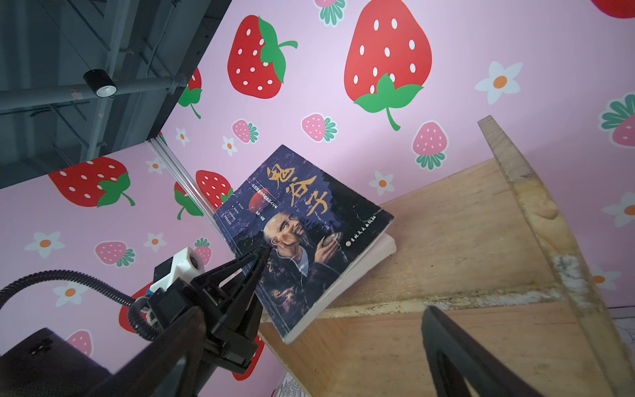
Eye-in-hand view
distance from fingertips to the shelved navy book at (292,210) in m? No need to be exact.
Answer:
About 0.19 meters from the shelved navy book at (292,210).
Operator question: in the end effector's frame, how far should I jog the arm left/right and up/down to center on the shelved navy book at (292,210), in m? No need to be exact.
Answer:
The sideways and vertical offset from the gripper's axis to the shelved navy book at (292,210) is 0.03 meters left and 0.05 meters down.
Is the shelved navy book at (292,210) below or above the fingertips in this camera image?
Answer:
The shelved navy book at (292,210) appears above the fingertips in the camera image.
